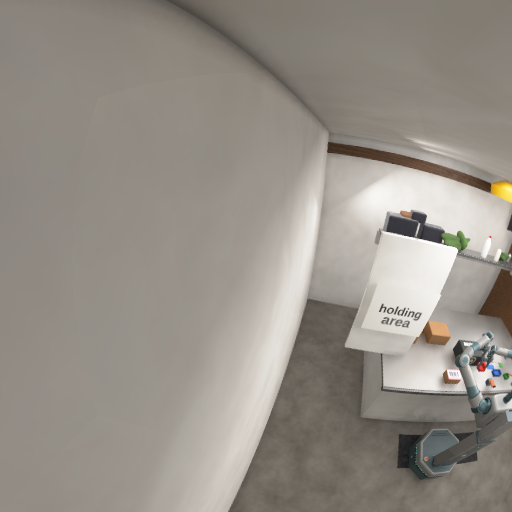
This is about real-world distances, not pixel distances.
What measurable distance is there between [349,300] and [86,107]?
3.99 m

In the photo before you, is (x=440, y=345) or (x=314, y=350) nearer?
(x=440, y=345)

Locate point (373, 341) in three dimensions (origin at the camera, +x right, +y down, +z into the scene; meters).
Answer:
(1.043, 0.759, 1.800)

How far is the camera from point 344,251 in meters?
3.30

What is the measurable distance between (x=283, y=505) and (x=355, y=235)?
3366mm

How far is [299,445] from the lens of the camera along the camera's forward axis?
1.77 meters

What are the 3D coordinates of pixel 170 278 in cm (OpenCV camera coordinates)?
(-9.2, 2.4, 24.0)

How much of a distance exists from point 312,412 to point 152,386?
255.1 cm

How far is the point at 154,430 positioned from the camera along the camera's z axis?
0.23 m

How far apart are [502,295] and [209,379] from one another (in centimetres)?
424.8

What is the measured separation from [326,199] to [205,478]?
3.17 metres

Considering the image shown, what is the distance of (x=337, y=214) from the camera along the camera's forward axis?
309.2 cm

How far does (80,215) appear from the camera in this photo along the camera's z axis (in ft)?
0.41

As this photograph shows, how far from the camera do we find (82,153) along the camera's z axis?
11.3 cm

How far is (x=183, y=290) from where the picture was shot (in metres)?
0.27

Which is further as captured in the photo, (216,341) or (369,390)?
(369,390)

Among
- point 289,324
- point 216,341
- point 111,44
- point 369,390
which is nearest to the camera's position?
point 111,44

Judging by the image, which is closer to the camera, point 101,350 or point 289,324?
point 101,350

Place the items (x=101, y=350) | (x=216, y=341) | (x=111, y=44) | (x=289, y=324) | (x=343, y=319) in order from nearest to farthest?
(x=111, y=44) < (x=101, y=350) < (x=216, y=341) < (x=289, y=324) < (x=343, y=319)

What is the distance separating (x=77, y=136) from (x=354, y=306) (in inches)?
160.41

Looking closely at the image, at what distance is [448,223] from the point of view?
8.224 feet

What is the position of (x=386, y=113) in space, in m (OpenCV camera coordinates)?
(0.468, -0.511, 0.638)

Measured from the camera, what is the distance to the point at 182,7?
0.415 feet
